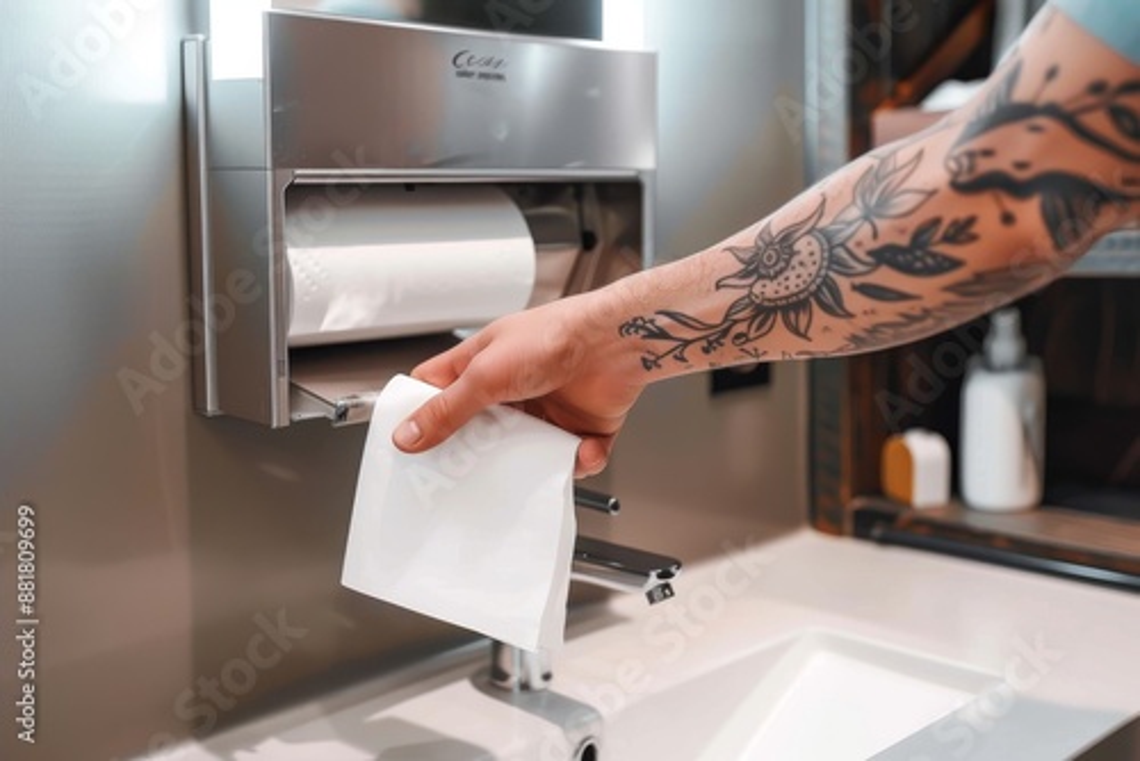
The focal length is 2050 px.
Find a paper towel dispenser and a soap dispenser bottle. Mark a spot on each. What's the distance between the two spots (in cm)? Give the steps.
Paper towel dispenser: pixel (397, 199), depth ≈ 142.7 cm
Soap dispenser bottle: pixel (1004, 422), depth ≈ 187.8 cm
Difference across the image ≈ 54.2 cm
Depth difference = 187.8 − 142.7 = 45.1 cm
Total distance = √(difference across the image² + depth difference²) = √(54.2² + 45.1²) = 70.5 cm
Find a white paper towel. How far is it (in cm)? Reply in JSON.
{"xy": [468, 522], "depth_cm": 132.7}
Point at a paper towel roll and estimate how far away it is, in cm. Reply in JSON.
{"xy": [402, 260], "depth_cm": 139.8}
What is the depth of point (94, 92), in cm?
134.1
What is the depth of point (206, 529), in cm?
142.8
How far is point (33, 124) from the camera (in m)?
1.313
